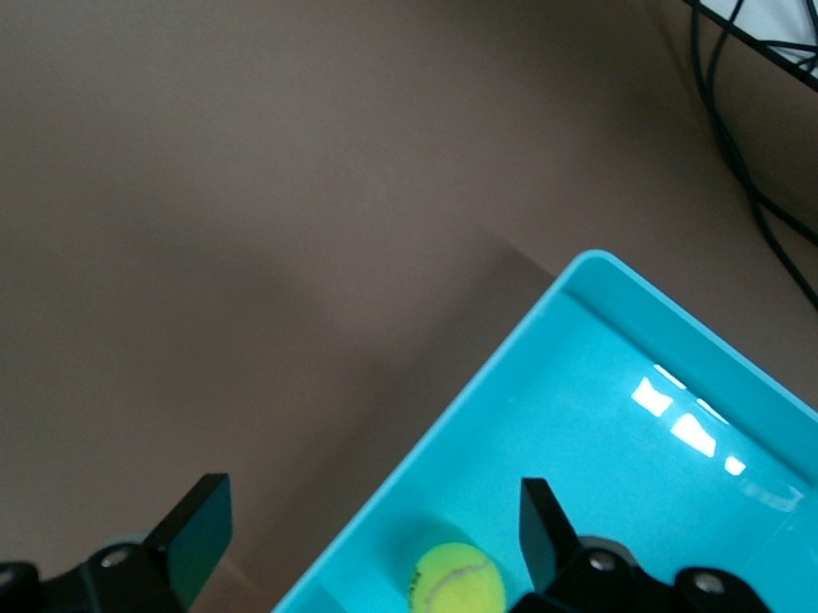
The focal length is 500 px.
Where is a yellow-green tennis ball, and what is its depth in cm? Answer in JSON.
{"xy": [455, 580], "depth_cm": 31.6}
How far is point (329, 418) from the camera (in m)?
0.389
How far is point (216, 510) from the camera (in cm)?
14.0
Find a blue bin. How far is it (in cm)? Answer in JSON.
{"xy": [671, 450], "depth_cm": 35.3}
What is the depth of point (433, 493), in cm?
37.4
